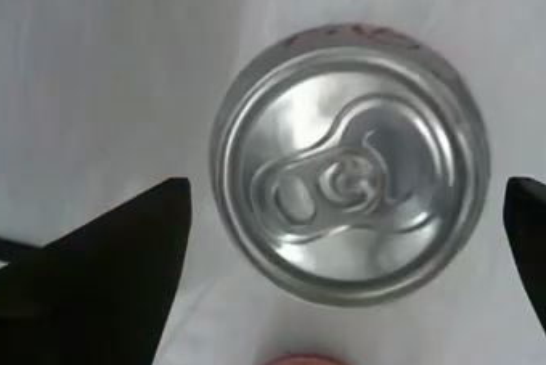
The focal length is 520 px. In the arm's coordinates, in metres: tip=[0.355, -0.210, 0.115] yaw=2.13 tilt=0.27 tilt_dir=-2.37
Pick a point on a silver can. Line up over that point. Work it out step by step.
Silver can: pixel (352, 156)
Going straight down, the gripper lands at: (336, 135)
Gap right in the picture ≈ 0.006 m
Gap up in the picture ≈ -0.009 m
Picture right, in the arm's axes = (cos(yaw), sin(yaw)) = (cos(2.13), sin(2.13)) = (-0.531, 0.848)
Picture up, in the arm's axes = (-sin(yaw), cos(yaw)) = (-0.848, -0.531)
Move = gap right · picture right + gap up · picture up = 0.006 · (-0.531, 0.848) + (-0.009) · (-0.848, -0.531) = (0.004, 0.010) m
Target = tip + move = (0.355, -0.210) + (0.004, 0.010) = (0.359, -0.200) m
Length of the move = √(0.004² + 0.010²) = 0.011 m
Lined up to begin with (within 0.02 m)? 0.011 < 0.02, so yes
